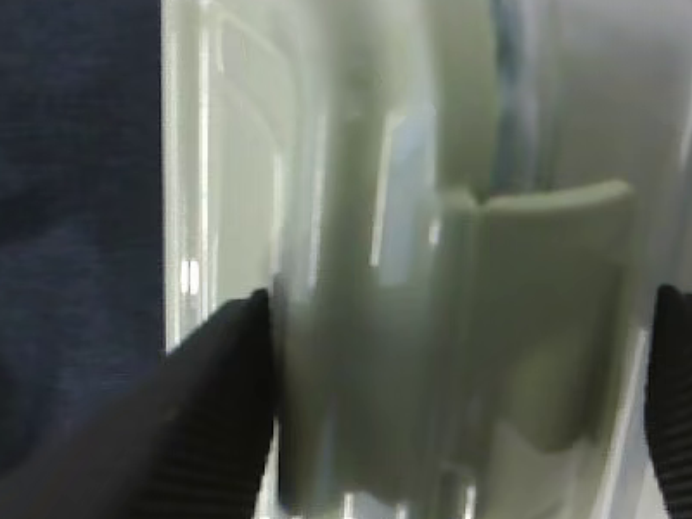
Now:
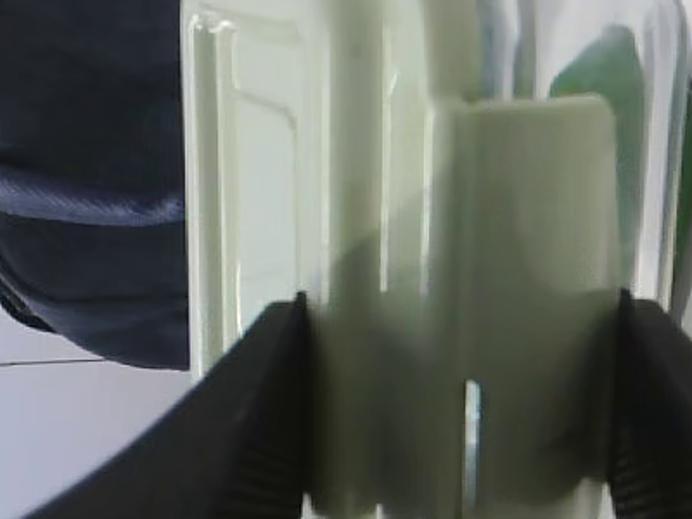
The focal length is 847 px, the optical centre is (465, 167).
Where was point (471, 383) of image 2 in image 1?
moved
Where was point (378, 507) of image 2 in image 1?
moved
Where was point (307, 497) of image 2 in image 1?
on the gripper
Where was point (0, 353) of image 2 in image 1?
out of view
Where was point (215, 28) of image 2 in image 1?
moved
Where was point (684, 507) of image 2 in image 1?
on the gripper
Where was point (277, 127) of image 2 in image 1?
moved
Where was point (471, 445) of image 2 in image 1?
moved
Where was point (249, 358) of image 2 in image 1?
on the gripper
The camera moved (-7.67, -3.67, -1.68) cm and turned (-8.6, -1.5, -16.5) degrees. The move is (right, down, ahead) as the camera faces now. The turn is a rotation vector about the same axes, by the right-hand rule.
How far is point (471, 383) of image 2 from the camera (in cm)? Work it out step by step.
Match in image 1: it moved, so can't triangulate
Depth ≈ 9.2 cm
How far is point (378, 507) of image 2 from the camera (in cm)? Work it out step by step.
Match in image 1: it moved, so can't triangulate
Depth ≈ 10.4 cm
